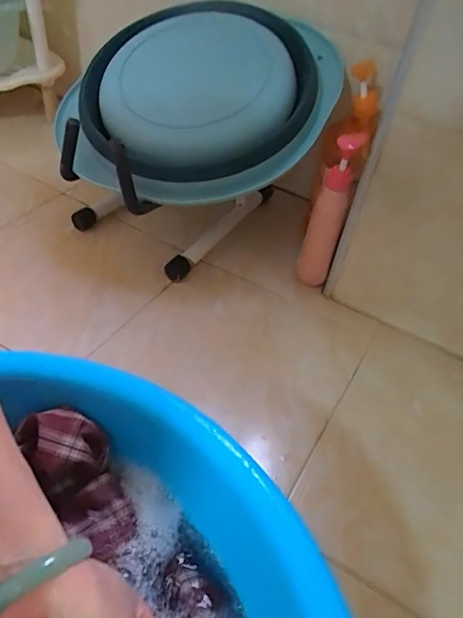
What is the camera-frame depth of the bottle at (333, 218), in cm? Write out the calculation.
Edge pixels: (353, 133), (308, 286)
True span across the line of sight ≈ 22.6 cm
Apparent span = √((353 - 308)² + (286 - 133)²) = 159 px
Focal length ≈ 460 px
Distance = focal length · true span / apparent span = 460 · 22.6 / 159 = 65.4 cm
